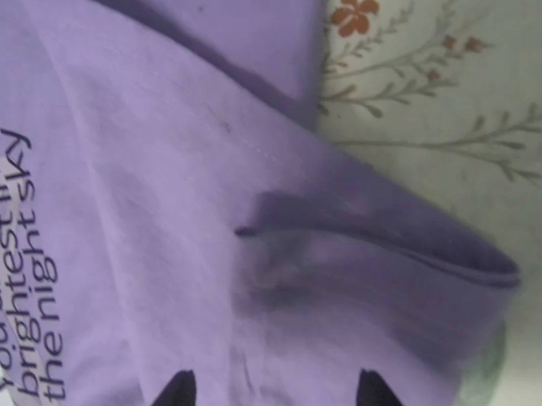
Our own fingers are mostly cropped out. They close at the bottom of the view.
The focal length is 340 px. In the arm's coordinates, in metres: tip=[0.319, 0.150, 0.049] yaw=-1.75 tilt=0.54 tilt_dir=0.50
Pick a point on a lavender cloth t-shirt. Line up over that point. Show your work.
Lavender cloth t-shirt: at (82, 226)
Where the gripper would land: (303, 341)
Gap right in the image ~ -0.105 m
Gap up in the image ~ 0.035 m
Image right, in the arm's axes = (cos(yaw), sin(yaw)) = (cos(-1.75), sin(-1.75)) = (-0.178, -0.984)
Image up, in the arm's axes = (-sin(yaw), cos(yaw)) = (0.984, -0.178)
Move = gap right * image right + gap up * image up = -0.105 * (-0.178, -0.984) + 0.035 * (0.984, -0.178) = (0.053, 0.097) m
Goal = tip + move = (0.319, 0.150) + (0.053, 0.097) = (0.372, 0.247) m
Length of the move = sqrt(0.053**2 + 0.097**2) = 0.111 m
Lined up before the move (within 0.02 m)? 0.111 >= 0.02, so no
